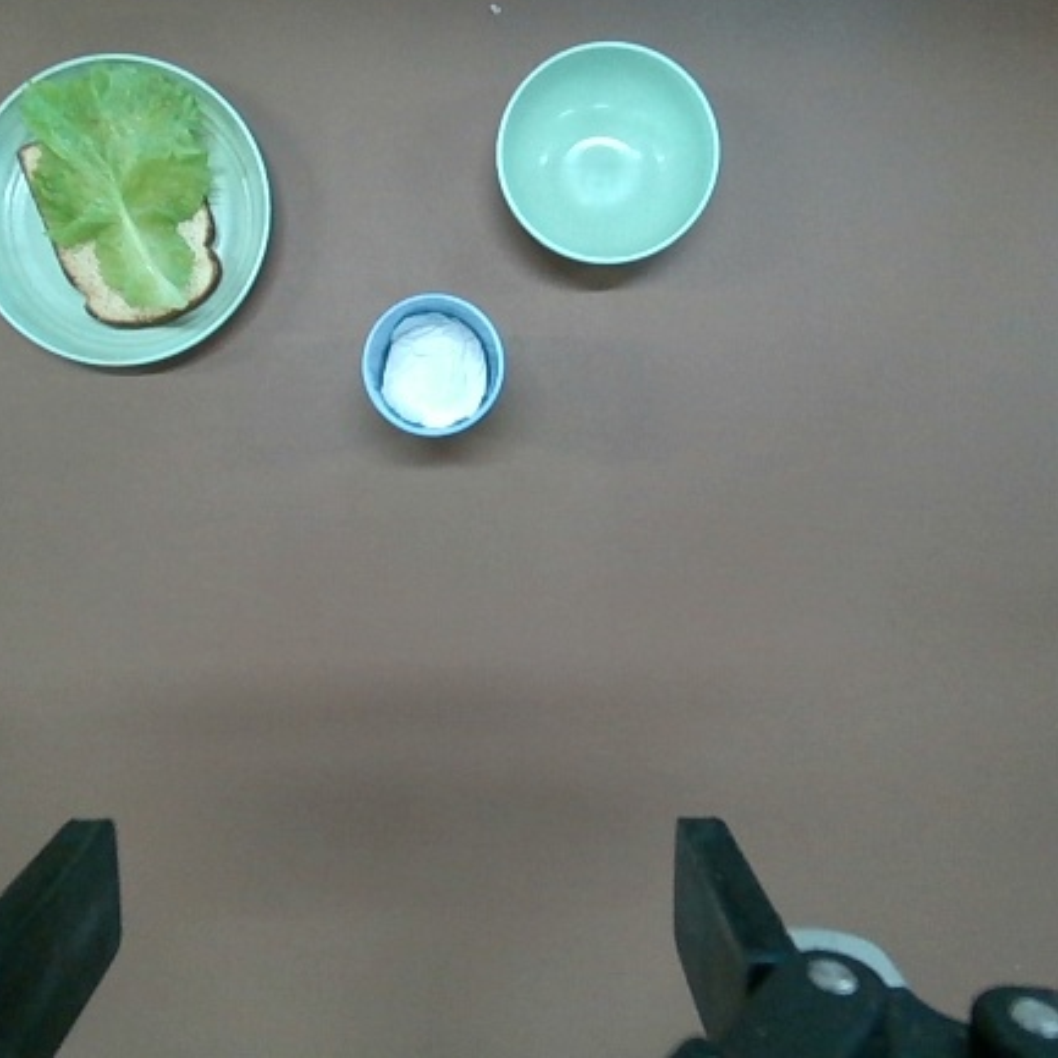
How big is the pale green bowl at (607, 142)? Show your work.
True span ≈ 13.6 cm
Edges: (497, 152), (719, 152)
Span in pixels = 719 - 497 = 222 px
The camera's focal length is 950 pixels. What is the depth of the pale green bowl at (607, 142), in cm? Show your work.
Depth = focal length × true span / span in pixels = 950 × 13.6 / 222 = 58.2 cm
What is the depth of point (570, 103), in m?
0.600
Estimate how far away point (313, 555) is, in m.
0.635
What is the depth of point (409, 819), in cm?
63.9
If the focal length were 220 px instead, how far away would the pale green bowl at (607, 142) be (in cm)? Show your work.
Depth = focal length × true span / span in pixels = 220 × 13.6 / 222 = 13.5 cm
